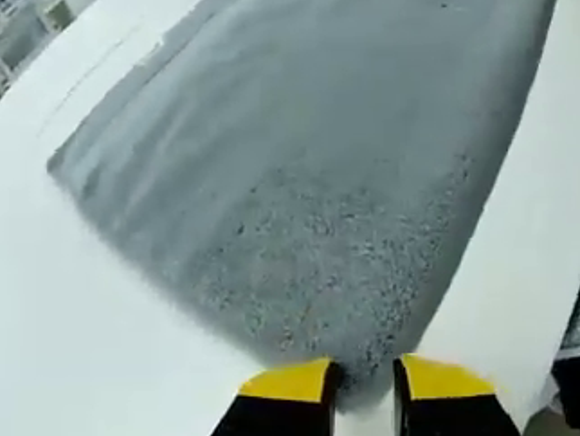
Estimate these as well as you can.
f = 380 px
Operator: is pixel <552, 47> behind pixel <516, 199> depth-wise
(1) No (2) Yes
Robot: 2
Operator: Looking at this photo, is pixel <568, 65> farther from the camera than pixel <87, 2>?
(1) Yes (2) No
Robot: 2
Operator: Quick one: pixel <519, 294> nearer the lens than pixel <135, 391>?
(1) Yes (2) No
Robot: 1
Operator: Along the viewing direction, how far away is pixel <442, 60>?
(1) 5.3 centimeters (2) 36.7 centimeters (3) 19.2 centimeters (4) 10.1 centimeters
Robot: 3
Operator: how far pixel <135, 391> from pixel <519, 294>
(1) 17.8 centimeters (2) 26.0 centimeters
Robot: 1
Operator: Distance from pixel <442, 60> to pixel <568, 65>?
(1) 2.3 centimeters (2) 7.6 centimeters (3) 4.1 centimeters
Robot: 2
